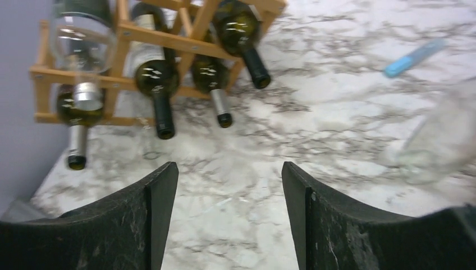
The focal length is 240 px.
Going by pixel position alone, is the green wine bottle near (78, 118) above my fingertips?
Yes.

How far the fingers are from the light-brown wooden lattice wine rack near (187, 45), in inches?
Something like 12.1 inches.

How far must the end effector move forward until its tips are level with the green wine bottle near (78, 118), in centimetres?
19.8 centimetres from the fingertips.

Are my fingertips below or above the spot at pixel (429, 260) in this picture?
In the picture, the fingertips are above the spot at pixel (429, 260).

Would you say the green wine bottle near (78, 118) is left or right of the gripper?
Pretty sure it's left.

